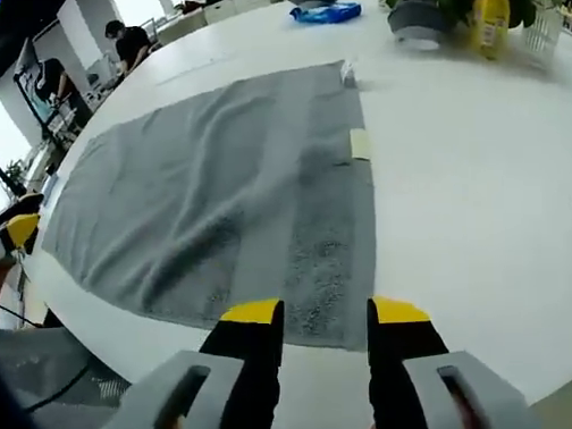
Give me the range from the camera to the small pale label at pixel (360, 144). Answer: About 19.9 cm from the camera.
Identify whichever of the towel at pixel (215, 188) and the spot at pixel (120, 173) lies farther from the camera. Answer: The spot at pixel (120, 173) lies farther out.
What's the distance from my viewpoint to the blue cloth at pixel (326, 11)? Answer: 38.5 cm from the camera.
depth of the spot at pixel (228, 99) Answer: The depth is 31.0 cm.
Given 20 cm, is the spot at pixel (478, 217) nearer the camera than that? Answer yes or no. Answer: Yes
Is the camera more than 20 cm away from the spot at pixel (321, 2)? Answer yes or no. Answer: Yes
